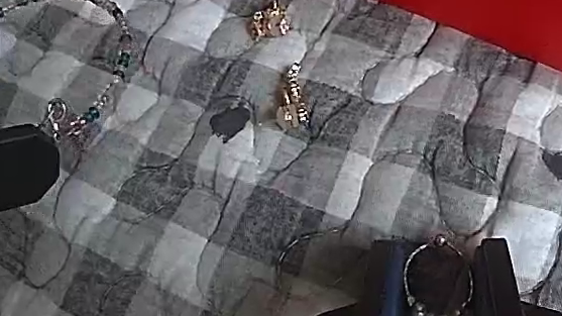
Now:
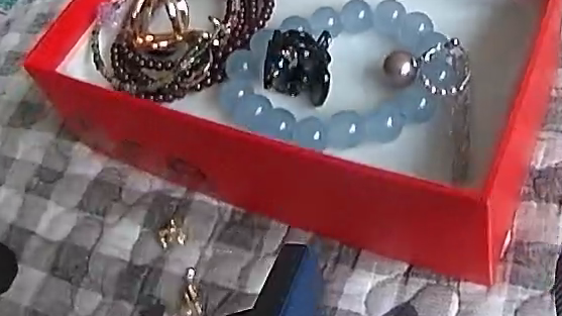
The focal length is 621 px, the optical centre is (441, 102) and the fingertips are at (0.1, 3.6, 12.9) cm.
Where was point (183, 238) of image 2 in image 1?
[286, 27]
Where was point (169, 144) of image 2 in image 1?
out of view
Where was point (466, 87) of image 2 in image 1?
out of view
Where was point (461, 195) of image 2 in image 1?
out of view
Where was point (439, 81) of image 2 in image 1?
out of view
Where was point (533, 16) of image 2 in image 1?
out of view
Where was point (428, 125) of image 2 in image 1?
out of view
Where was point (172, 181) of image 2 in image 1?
out of view
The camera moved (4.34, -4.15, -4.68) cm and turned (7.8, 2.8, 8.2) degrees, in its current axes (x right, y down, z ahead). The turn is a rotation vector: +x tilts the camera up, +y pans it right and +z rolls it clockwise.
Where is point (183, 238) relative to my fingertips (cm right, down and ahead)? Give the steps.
Same point in image 1: (286, 27)
Lens distortion: too large to triangulate
Depth by eye ≈ 21.0 cm
Right of the camera ≈ -9.5 cm
Down from the camera ≈ 5.0 cm
From the fingertips = (right, down, depth) − fingertips = (-9.5, 5.0, 21.0) − (0.1, 3.6, 12.9) = (-9.6, 1.4, 8.1) cm
Is that point where the fingertips would close? no
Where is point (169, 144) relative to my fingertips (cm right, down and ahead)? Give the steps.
Same point in image 1: out of view, so can't triangulate
Depth by eye ≈ 19.5 cm
Right of the camera ≈ -9.2 cm
Down from the camera ≈ 1.4 cm
From the fingertips = (right, down, depth) − fingertips = (-9.2, 1.4, 19.5) − (0.1, 3.6, 12.9) = (-9.3, -2.2, 6.6) cm
Is that point where the fingertips would close? no
